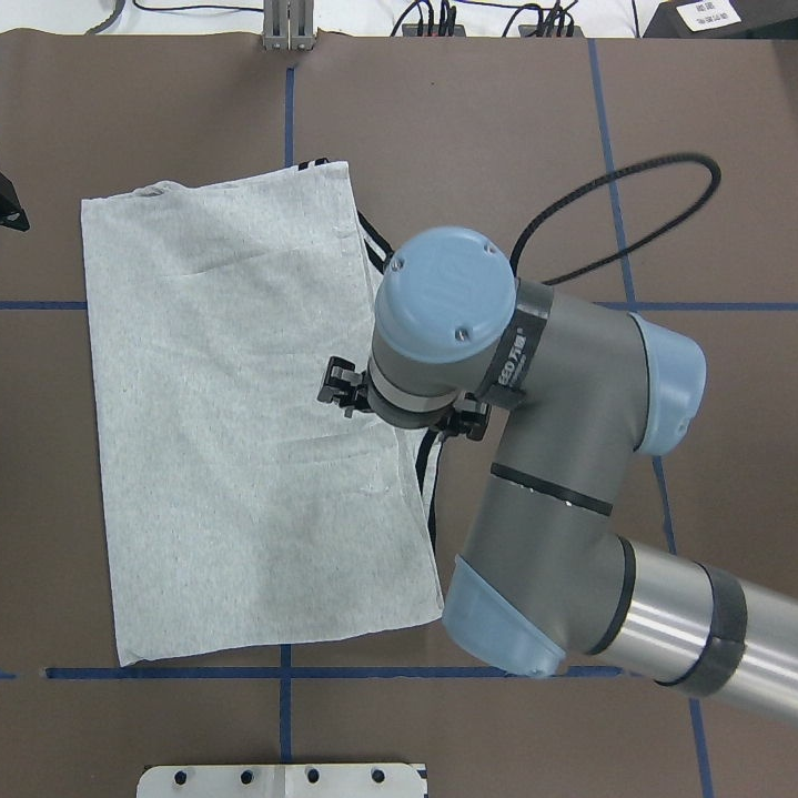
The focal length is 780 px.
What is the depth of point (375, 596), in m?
0.760
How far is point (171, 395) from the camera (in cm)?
85.4
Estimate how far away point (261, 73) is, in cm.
102.1
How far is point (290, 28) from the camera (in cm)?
99.6
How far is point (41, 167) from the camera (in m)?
0.965
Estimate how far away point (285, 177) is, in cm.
93.2
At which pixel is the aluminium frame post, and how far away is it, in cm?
(286, 24), 99.3 cm
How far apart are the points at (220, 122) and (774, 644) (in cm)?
82.5
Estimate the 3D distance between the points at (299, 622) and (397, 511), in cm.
14.9
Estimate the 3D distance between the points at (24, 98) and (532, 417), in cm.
82.1
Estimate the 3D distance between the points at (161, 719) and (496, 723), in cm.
32.0
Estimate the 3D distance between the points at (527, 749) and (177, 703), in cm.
33.7
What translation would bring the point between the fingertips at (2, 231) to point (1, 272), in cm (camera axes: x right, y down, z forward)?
-6.6, 1.2, 16.4
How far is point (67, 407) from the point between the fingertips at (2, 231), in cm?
20.5
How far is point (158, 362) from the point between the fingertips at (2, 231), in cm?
21.2
